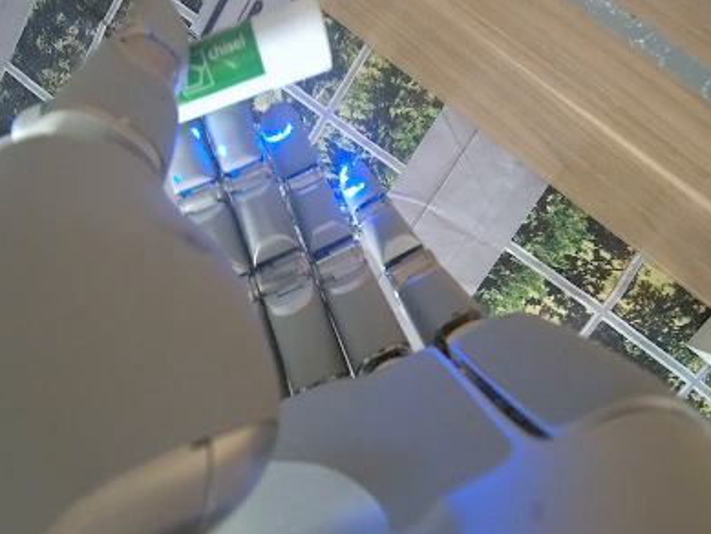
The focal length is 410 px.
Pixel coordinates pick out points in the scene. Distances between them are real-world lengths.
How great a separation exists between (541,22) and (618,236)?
12.16 inches

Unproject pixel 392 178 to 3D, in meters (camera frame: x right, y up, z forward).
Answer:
(0.042, 0.102, 0.524)

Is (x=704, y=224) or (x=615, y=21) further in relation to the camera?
(x=704, y=224)

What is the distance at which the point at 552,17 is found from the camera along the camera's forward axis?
27.8 centimetres

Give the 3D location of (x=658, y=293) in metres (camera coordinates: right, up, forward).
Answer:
(0.343, -0.029, 0.511)

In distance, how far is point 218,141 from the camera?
0.14m

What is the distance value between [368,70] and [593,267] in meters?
0.35

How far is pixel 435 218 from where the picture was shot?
20.53 inches

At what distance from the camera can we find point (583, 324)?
0.51 m

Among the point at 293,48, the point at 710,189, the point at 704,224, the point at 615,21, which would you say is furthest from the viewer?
the point at 704,224

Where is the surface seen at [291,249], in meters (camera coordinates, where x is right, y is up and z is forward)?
(-0.021, 0.005, 0.129)

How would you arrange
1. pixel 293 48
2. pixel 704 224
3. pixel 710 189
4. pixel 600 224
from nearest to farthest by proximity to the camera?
1. pixel 293 48
2. pixel 710 189
3. pixel 704 224
4. pixel 600 224

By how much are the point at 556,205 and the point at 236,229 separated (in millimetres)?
474

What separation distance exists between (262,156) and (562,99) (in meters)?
0.29

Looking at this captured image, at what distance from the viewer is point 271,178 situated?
0.14 meters

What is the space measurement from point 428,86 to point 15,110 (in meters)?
0.60

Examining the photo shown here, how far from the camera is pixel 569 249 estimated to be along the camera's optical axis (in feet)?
1.69

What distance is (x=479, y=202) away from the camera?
520mm

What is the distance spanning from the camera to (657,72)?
263 millimetres

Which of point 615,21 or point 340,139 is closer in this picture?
point 615,21

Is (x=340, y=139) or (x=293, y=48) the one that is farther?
(x=340, y=139)

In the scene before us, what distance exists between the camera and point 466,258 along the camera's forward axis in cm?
52.0
